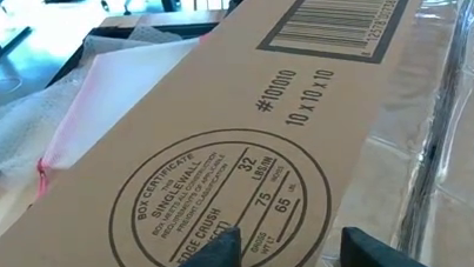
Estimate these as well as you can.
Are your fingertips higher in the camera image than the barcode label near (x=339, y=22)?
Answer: No.
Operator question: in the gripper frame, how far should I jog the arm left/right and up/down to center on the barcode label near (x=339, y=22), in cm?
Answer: Aligning the claw with the barcode label near (x=339, y=22) in the gripper's own frame takes 4.1cm to the right and 6.8cm up.
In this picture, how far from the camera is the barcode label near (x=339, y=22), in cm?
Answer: From the viewpoint of this photo, the barcode label near (x=339, y=22) is 22.0cm away.
